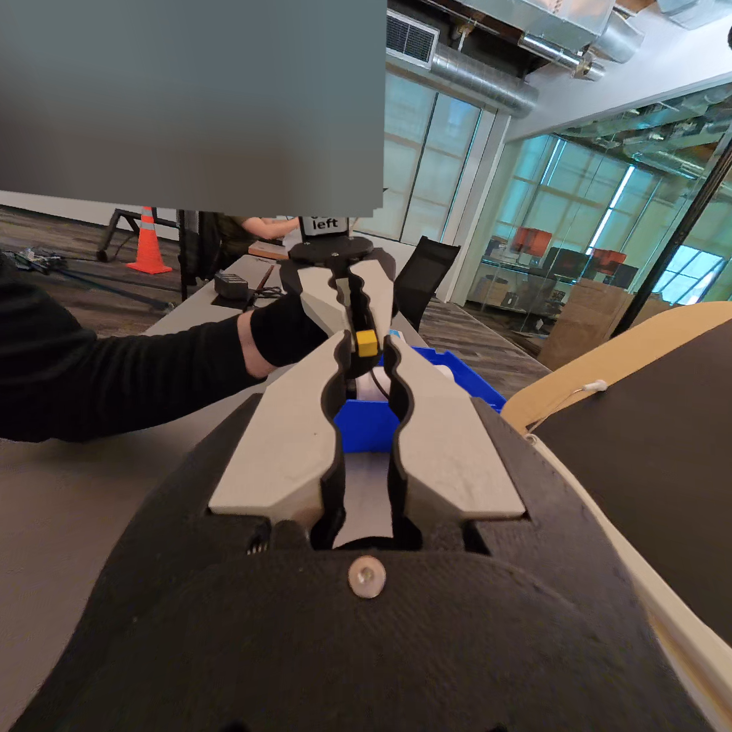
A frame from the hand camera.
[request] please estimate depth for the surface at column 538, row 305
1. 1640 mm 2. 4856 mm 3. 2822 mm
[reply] 2. 4856 mm
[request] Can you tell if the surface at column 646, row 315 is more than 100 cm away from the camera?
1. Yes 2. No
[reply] 1. Yes
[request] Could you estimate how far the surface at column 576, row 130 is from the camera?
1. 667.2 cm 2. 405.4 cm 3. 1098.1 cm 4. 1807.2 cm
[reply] 2. 405.4 cm
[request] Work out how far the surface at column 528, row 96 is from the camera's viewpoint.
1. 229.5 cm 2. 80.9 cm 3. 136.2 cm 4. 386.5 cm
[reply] 4. 386.5 cm
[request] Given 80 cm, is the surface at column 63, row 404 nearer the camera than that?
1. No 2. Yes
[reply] 2. Yes
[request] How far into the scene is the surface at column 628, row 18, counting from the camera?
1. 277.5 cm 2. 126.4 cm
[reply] 1. 277.5 cm
